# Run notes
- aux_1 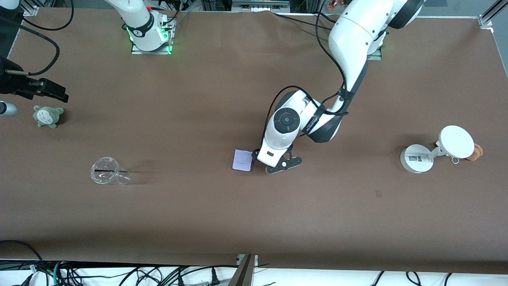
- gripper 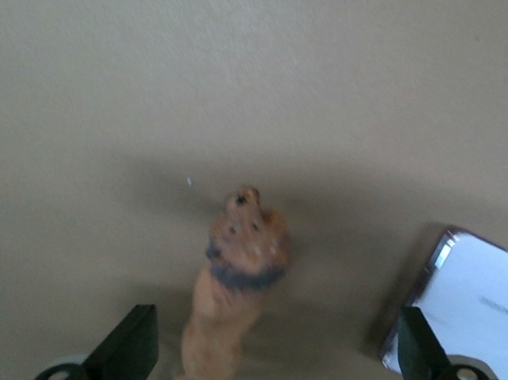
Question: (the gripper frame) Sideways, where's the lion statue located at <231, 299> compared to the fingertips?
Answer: 0.022 m left, roughly.

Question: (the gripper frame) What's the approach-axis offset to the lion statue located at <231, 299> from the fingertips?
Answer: That'd be 0.015 m.

